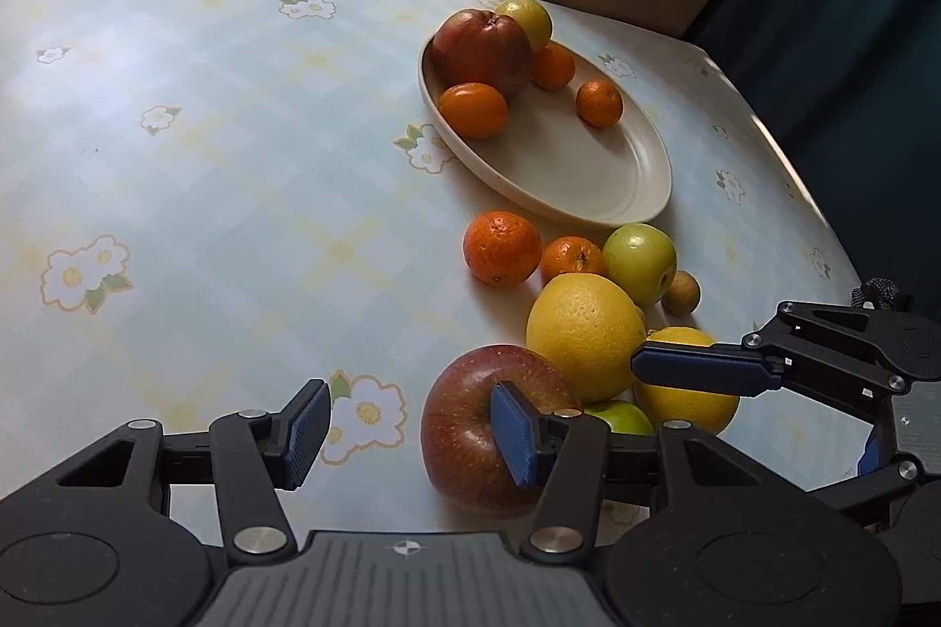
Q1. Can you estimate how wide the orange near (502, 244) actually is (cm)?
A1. ~3.8 cm

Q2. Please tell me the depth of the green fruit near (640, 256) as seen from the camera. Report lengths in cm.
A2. ~24.8 cm

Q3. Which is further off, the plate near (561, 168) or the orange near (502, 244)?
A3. the plate

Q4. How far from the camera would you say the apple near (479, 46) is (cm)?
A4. ~28.8 cm

